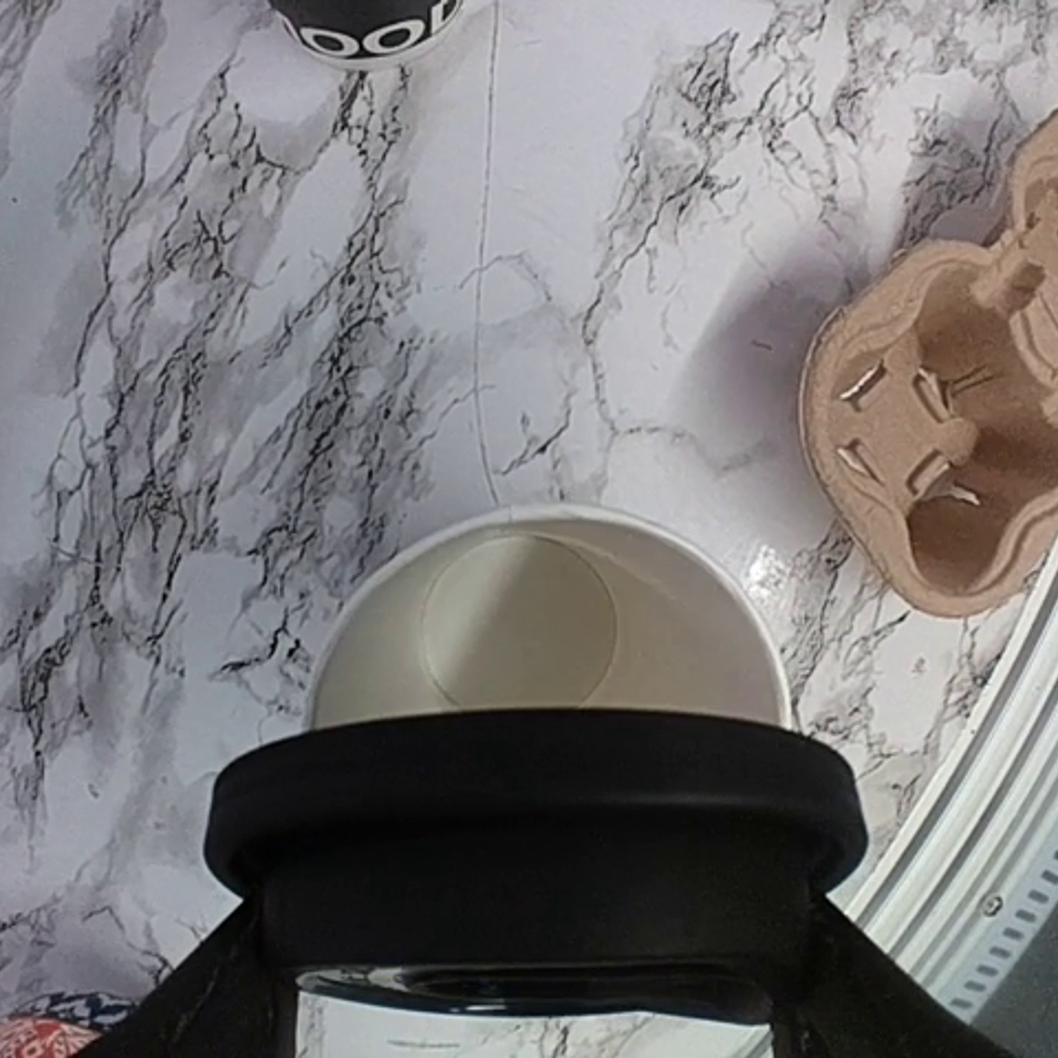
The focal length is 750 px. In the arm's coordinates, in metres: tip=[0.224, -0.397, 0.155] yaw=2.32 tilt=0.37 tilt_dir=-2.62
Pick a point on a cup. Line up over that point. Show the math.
Cup: pixel (534, 607)
Going straight down, the gripper lands at: (495, 687)
Offset right in the image ~ 0.013 m
Offset up in the image ~ 0.025 m
Image right, in the arm's axes = (cos(yaw), sin(yaw)) = (cos(2.32), sin(2.32)) = (-0.681, 0.732)
Image up, in the arm's axes = (-sin(yaw), cos(yaw)) = (-0.732, -0.681)
Move = offset right * image right + offset up * image up = 0.013 * (-0.681, 0.732) + 0.025 * (-0.732, -0.681) = (-0.027, -0.008) m
Goal = tip + move = (0.224, -0.397) + (-0.027, -0.008) = (0.197, -0.405) m
Distance to move = sqrt((-0.027)**2 + (-0.008)**2) = 0.028 m
Already lined up (within 0.02 m)? 0.028 >= 0.02, so no
